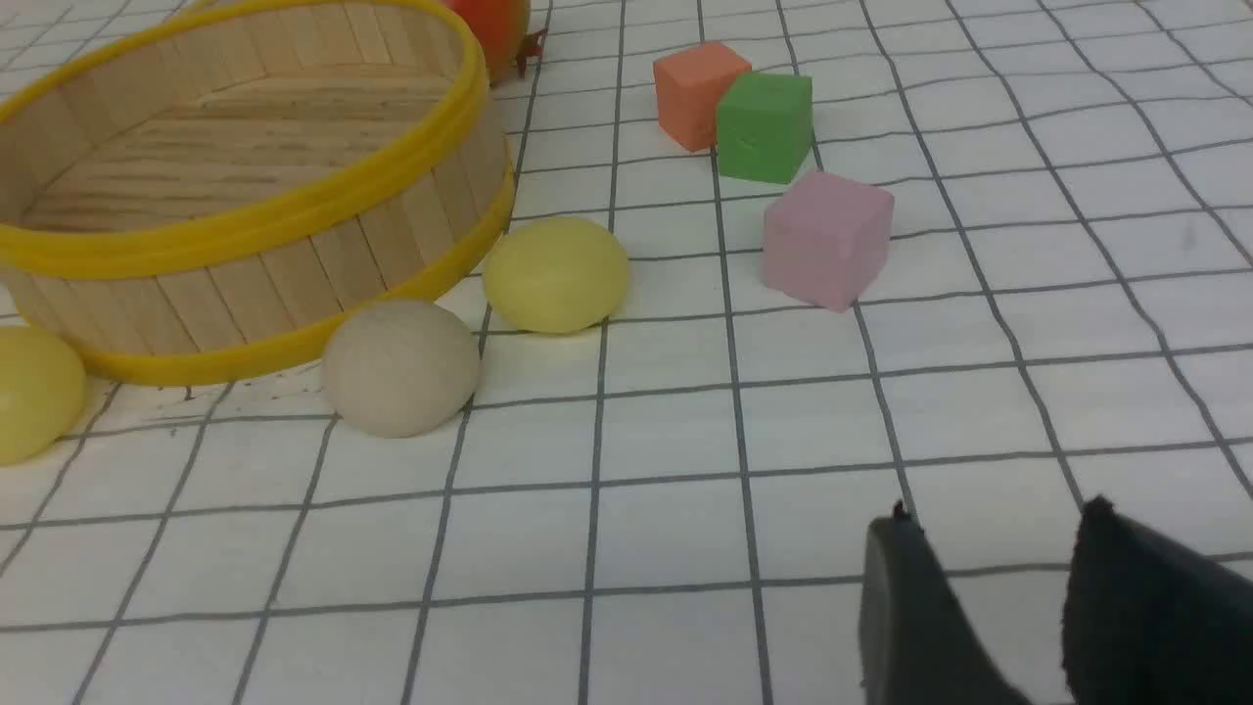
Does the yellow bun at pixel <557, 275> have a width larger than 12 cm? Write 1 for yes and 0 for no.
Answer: 0
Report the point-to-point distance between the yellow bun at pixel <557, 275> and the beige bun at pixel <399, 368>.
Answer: Around 6.5 cm.
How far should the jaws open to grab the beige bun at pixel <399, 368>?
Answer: About 5.3 cm.
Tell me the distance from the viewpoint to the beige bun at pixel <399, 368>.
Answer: Maybe 29.1 cm.
